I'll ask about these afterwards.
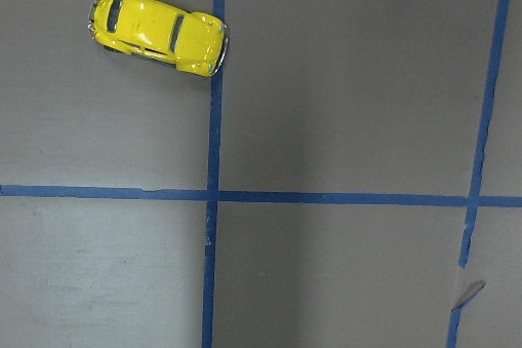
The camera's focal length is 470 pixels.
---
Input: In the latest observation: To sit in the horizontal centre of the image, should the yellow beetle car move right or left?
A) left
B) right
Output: B)
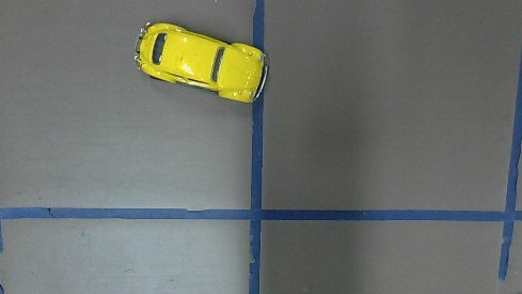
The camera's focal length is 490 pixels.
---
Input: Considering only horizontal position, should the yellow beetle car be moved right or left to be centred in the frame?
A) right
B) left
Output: A)
